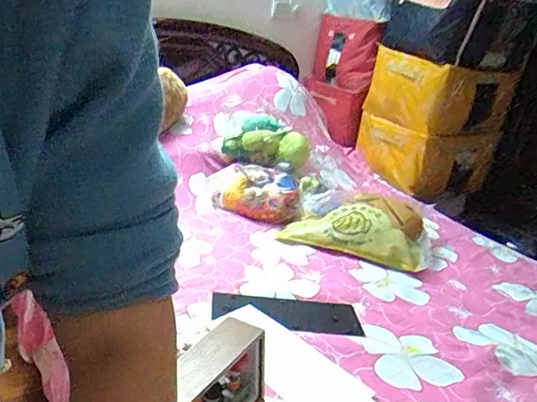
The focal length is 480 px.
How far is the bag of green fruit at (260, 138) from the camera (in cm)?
180.2
